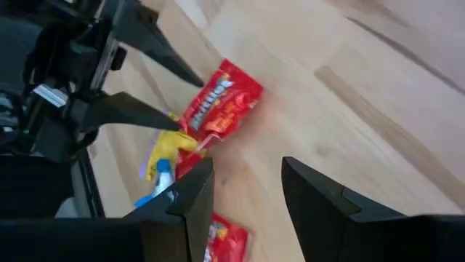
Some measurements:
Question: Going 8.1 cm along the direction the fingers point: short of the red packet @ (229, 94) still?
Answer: Yes.

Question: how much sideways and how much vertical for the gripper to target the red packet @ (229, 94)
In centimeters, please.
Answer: The offset is 1.2 cm to the left and 1.1 cm up.

